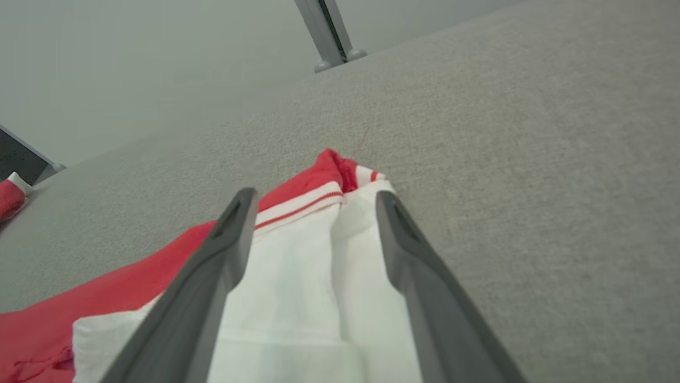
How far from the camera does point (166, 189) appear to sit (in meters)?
0.265

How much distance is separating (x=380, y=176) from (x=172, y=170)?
0.217 m

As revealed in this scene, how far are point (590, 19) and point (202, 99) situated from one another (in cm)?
68.2

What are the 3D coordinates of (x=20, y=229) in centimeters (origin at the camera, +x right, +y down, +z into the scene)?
(-41.8, 5.1, 35.9)

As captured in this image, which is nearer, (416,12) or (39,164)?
(416,12)

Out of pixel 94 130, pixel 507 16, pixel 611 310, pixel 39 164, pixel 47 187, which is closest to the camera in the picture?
pixel 611 310

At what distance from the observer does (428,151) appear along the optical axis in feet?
0.587

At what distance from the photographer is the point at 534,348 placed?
0.354 ft

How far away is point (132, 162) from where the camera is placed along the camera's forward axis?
351mm

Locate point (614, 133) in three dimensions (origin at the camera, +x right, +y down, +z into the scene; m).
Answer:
(0.129, -0.027, 0.146)

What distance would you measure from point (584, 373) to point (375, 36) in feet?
1.876

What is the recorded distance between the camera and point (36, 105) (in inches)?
27.94

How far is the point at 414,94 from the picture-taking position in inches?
8.73

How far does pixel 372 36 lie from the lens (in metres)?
0.556

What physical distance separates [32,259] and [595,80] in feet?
1.611

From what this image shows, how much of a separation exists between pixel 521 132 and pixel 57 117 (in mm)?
1036

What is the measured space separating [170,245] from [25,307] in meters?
0.165

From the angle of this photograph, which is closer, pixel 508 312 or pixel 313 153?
pixel 508 312

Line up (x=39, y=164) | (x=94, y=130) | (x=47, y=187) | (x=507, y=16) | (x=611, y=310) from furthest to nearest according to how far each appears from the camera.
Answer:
(x=39, y=164)
(x=94, y=130)
(x=47, y=187)
(x=507, y=16)
(x=611, y=310)

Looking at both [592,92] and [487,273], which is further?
[592,92]

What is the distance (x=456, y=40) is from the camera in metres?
0.259

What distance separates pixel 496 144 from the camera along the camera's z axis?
16.6cm

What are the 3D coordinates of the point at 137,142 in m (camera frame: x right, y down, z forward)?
(-0.283, -0.068, 0.403)
